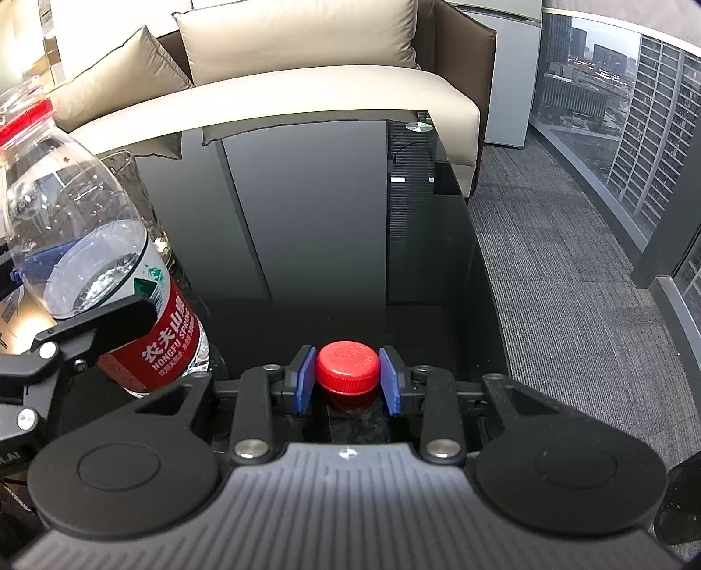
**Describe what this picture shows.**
A black gripper holds a red bottle cap over a shiny dark table, with a large clear bottle on the left, a cushioned sofa behind and a window overlooking city buildings on the right.

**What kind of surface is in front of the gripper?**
It is a glossy black tabletop that reflects the room around it.

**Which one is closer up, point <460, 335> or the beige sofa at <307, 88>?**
Point <460, 335>.

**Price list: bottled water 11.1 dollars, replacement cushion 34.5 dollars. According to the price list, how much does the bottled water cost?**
11.1 dollars

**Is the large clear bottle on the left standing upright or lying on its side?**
Standing upright

